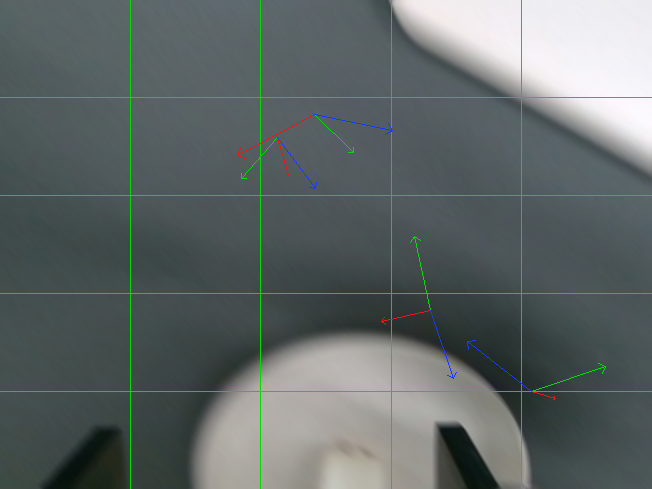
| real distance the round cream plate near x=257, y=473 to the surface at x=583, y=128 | 28 cm |
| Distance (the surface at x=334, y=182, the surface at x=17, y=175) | 18 cm |
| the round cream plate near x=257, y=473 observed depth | 33 cm |
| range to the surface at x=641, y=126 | 28 cm |
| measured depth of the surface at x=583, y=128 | 28 cm |
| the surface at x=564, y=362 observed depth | 33 cm |
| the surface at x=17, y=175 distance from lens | 29 cm |
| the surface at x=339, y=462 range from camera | 34 cm |
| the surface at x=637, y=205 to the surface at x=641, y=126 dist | 4 cm |
